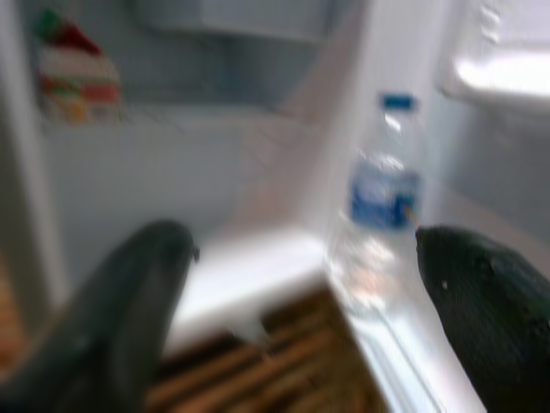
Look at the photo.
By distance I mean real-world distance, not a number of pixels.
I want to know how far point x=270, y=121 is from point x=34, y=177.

A string stretched from point x=270, y=121 to point x=34, y=177 would measure 38.2cm.

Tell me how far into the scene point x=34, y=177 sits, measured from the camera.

Point x=34, y=177 sits 24.8cm from the camera.

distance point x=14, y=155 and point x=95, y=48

The distance of point x=14, y=155 from point x=95, y=48 is about 18.6cm.

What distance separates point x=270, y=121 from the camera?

From the viewpoint of this photo, point x=270, y=121 is 57.2cm away.

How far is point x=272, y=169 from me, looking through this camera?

The distance from the camera to point x=272, y=169 is 60.6cm.

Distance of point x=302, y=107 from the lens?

In this image, the depth of point x=302, y=107 is roughly 52.8cm.

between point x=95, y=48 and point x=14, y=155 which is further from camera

Of the two, point x=95, y=48 and point x=14, y=155, the farther is point x=95, y=48.

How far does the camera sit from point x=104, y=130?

The camera is separated from point x=104, y=130 by 40.0cm.

